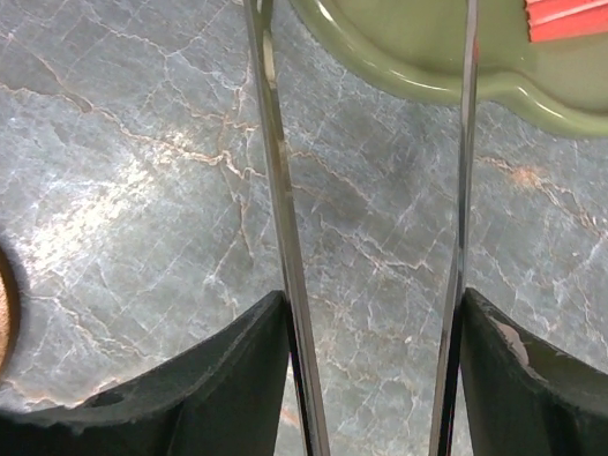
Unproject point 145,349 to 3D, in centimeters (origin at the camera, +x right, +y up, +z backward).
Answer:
(-6.7, -5.2, -22.6)

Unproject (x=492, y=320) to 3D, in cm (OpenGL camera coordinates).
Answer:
(4.2, -2.1, -10.7)

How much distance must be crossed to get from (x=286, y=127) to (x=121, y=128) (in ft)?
0.221

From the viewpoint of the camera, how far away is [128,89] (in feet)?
0.713

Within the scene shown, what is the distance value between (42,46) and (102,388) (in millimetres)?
140

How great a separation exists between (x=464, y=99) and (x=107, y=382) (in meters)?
0.205

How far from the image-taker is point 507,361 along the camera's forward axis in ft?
0.281

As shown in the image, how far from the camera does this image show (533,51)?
0.234 meters

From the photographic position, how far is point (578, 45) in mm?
239

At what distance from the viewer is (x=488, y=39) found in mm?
230

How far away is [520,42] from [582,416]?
0.736 ft

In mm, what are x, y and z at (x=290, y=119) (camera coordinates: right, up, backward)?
(-5, 49, -228)

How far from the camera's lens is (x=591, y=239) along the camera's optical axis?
0.257 m

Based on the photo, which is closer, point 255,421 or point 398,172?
point 255,421

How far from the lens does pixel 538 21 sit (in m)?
0.230

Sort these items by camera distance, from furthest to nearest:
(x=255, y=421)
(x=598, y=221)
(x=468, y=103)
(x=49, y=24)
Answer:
(x=598, y=221)
(x=468, y=103)
(x=49, y=24)
(x=255, y=421)

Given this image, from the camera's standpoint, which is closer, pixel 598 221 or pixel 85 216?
pixel 85 216

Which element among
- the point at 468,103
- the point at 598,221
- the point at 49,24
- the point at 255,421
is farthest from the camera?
the point at 598,221

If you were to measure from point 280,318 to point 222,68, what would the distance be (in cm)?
13.2

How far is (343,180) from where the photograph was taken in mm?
234

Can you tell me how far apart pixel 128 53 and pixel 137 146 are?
3.7 centimetres

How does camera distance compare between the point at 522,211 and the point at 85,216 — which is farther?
the point at 522,211

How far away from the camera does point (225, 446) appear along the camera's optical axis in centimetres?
8.6
